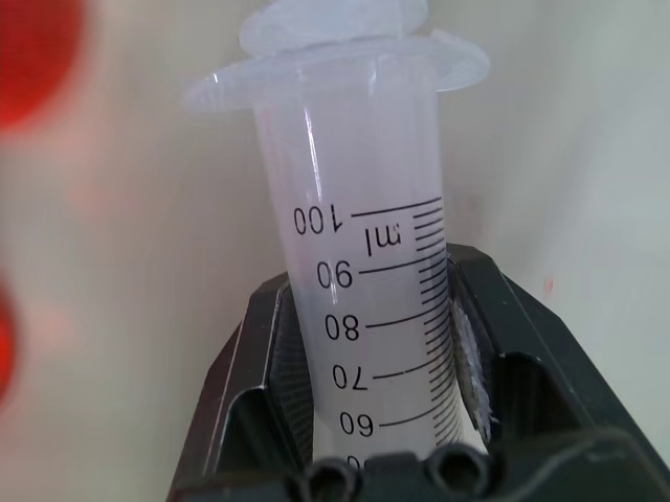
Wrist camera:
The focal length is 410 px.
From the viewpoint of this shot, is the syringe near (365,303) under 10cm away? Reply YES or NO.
YES.
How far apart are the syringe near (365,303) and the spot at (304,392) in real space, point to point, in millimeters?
Around 21mm.
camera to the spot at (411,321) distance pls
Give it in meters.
Around 0.076m.
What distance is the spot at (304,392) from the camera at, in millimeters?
Around 77mm.
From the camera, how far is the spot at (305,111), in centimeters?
Around 7.2cm.
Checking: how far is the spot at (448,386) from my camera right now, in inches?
Around 3.3in.
